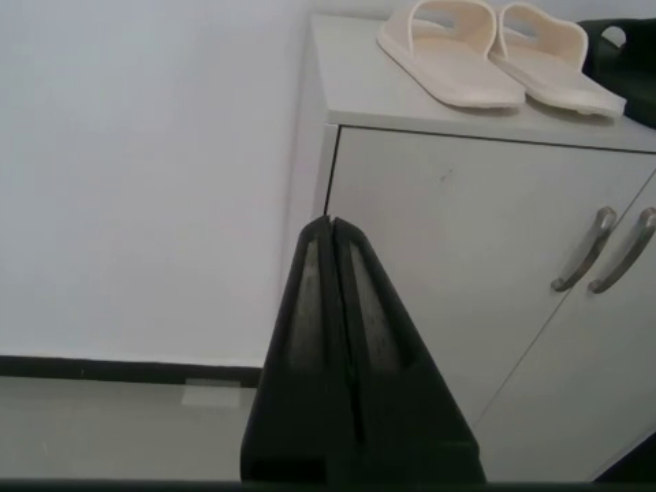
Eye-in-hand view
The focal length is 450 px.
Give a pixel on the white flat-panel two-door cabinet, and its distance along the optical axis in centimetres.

(474, 260), 28 cm

